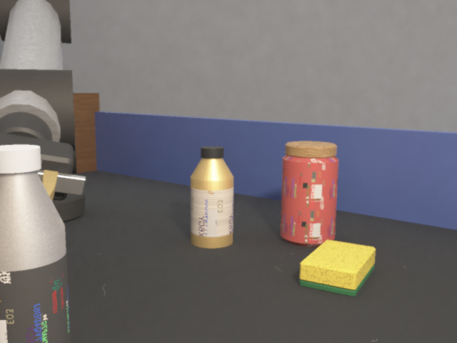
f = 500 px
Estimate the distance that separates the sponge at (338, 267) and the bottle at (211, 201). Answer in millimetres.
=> About 192 mm
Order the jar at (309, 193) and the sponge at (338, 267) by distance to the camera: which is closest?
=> The sponge
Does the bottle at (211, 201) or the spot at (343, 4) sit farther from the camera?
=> The spot at (343, 4)
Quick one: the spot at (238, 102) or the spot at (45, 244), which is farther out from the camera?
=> The spot at (238, 102)
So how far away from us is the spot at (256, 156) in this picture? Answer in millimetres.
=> About 930 mm
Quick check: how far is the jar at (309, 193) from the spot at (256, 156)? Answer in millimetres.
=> About 306 mm
